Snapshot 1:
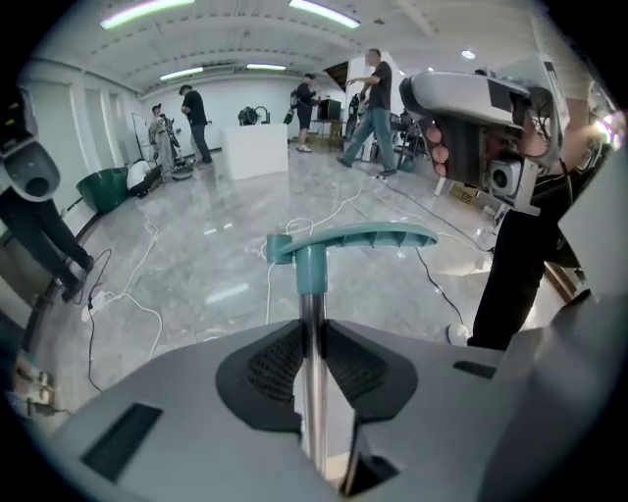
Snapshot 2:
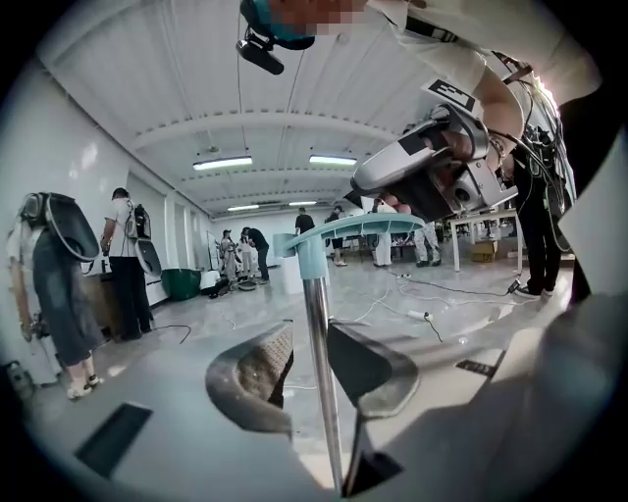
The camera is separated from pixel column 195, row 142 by 74.4 inches.
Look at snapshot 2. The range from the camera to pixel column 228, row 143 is 88.4 inches.
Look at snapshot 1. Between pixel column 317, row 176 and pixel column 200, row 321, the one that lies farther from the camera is pixel column 317, row 176.
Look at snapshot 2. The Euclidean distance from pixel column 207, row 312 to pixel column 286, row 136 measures 132.7 inches.
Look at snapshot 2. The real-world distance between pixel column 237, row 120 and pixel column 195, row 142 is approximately 39.1 inches.
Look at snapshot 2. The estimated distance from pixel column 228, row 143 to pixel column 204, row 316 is 118.1 inches.
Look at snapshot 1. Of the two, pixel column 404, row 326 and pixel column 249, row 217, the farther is pixel column 249, row 217.
